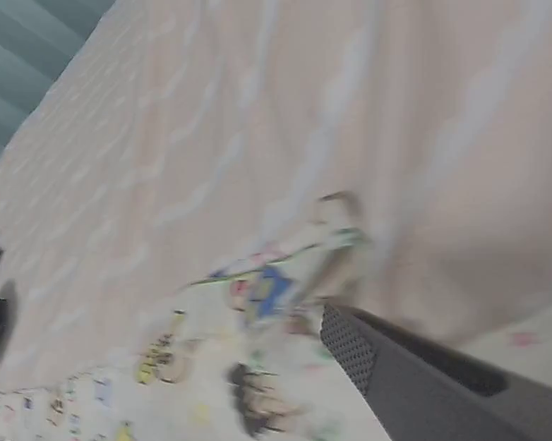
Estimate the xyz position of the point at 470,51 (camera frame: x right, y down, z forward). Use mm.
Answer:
(97, -72, 162)

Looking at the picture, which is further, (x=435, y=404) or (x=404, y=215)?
(x=404, y=215)

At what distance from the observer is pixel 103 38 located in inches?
28.40

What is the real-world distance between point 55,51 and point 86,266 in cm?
114.2

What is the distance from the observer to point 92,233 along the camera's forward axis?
0.386m

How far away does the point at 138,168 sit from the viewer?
0.358 metres

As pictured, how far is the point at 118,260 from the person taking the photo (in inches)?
12.99

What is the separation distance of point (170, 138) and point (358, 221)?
0.228 meters

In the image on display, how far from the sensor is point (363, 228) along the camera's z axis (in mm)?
178

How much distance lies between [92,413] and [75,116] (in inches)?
22.13

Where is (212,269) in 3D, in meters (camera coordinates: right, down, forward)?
(-0.042, 0.034, 0.255)

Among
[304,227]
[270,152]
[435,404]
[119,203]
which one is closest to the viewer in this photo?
[435,404]

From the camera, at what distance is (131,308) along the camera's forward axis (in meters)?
0.290

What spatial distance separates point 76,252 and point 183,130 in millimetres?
201

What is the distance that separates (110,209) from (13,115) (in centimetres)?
118.1

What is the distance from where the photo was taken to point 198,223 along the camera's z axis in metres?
0.283

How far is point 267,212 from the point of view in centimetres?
24.0

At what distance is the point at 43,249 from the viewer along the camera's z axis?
0.452 metres

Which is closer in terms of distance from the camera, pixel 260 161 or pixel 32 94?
pixel 260 161

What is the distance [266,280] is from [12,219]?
641mm

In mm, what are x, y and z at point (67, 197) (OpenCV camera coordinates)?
(-299, -24, 475)

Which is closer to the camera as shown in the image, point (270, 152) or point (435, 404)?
point (435, 404)

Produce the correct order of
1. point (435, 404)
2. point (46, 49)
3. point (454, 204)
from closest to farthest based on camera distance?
point (435, 404)
point (454, 204)
point (46, 49)
